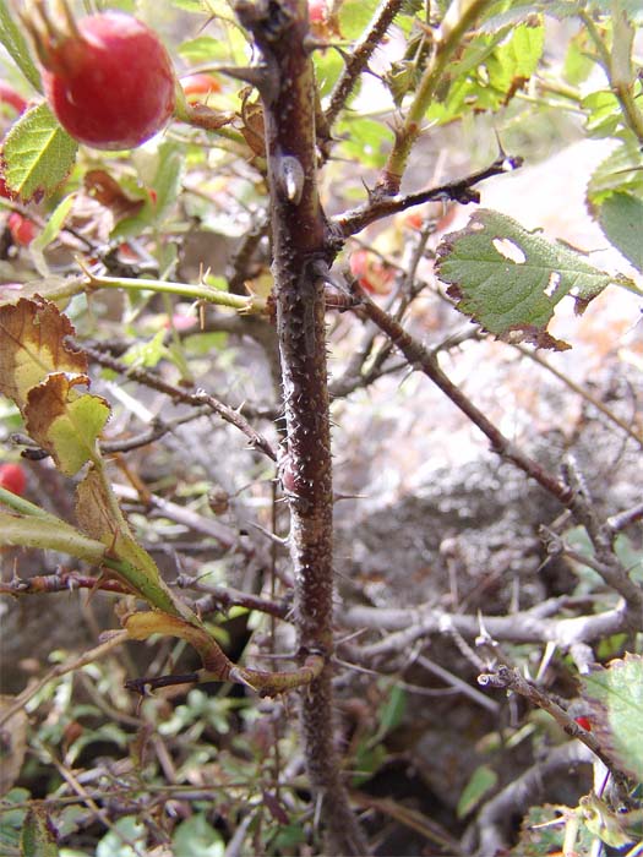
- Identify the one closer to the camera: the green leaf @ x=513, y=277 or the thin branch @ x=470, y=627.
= green leaf
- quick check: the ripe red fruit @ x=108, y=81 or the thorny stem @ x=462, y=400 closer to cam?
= ripe red fruit
